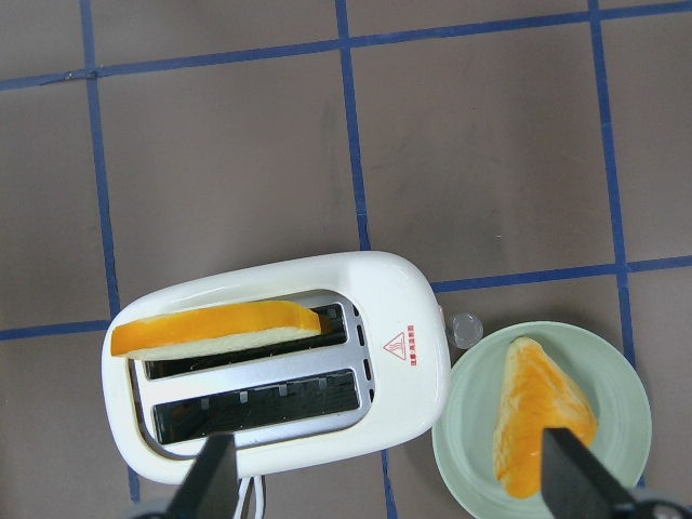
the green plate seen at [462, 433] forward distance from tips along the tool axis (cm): 30
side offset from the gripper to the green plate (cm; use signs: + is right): 9
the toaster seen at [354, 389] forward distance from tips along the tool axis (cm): 17
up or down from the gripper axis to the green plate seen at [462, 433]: down
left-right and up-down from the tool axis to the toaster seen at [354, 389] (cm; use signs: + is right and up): (-1, -5)
